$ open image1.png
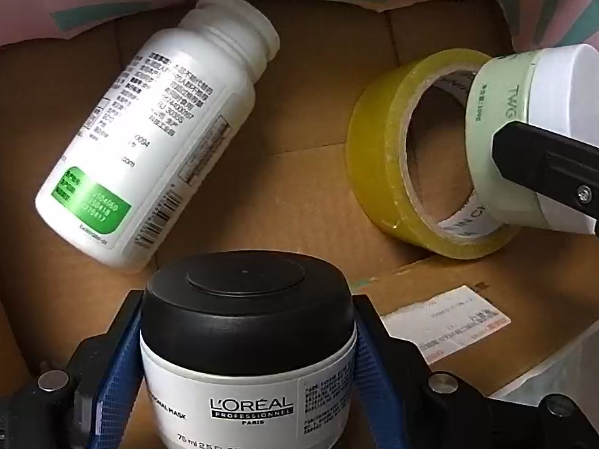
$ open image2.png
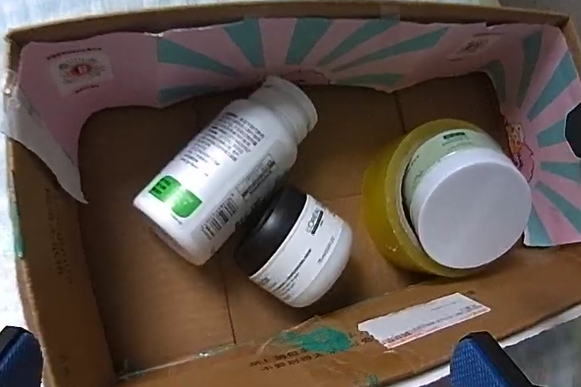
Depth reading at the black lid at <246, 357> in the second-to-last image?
77 mm
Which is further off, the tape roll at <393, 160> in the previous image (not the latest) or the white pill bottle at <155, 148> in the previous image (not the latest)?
The tape roll
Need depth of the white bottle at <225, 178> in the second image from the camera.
240 mm
